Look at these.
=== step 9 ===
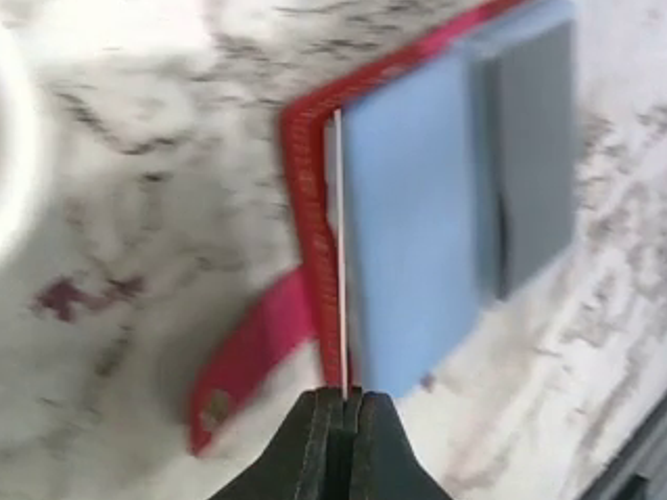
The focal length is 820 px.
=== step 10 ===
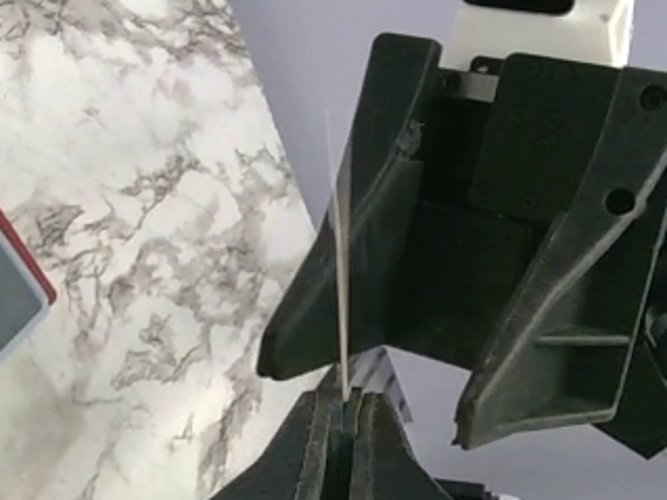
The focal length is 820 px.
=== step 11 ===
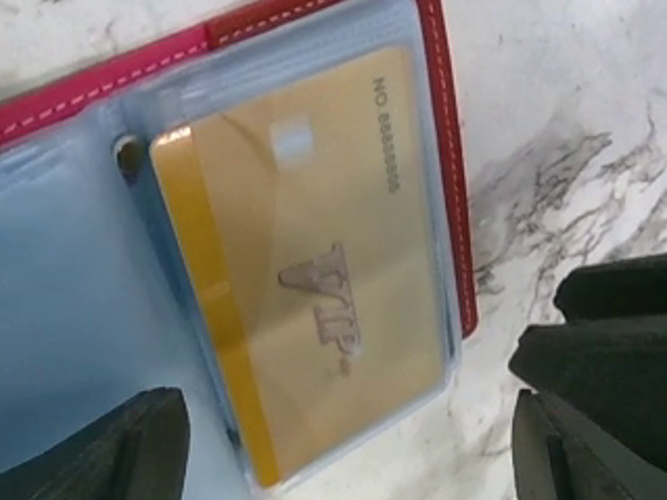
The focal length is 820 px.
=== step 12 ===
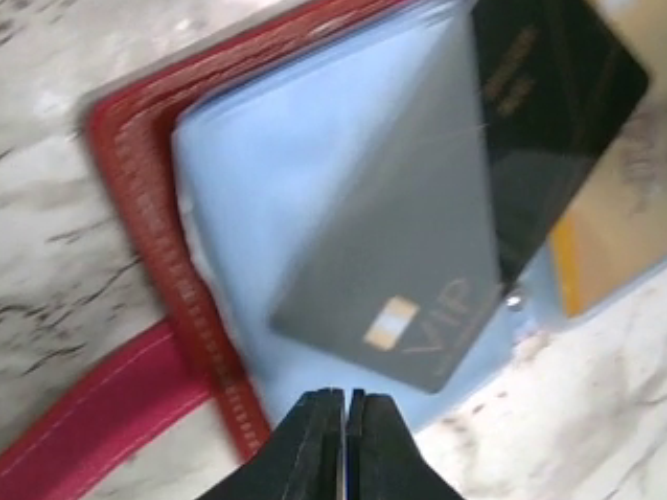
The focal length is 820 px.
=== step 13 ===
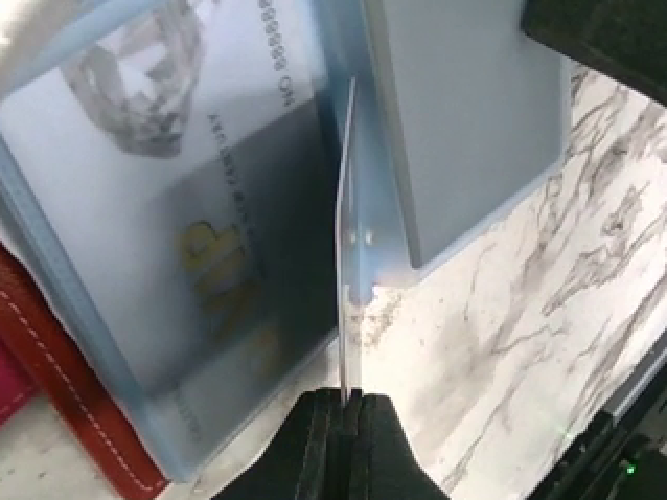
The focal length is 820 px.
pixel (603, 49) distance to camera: 6.8 in
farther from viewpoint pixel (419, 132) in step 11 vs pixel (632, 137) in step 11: pixel (632, 137) in step 11
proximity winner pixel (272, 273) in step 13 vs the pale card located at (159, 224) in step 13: the pale card located at (159, 224) in step 13
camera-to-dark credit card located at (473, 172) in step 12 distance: 6.4 in
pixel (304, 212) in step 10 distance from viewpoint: 29.4 in
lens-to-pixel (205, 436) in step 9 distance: 7.6 in
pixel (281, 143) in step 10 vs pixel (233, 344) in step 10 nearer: pixel (233, 344) in step 10
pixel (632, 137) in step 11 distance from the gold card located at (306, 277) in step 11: 6.0 in
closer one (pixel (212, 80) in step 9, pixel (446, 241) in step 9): pixel (212, 80) in step 9
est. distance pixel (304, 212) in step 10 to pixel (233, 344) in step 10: 7.9 in
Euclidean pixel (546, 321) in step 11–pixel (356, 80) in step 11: 5.5 in
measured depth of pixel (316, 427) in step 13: 4.7 in
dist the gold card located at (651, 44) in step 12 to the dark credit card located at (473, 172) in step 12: 1.9 in
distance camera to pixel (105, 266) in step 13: 5.1 in
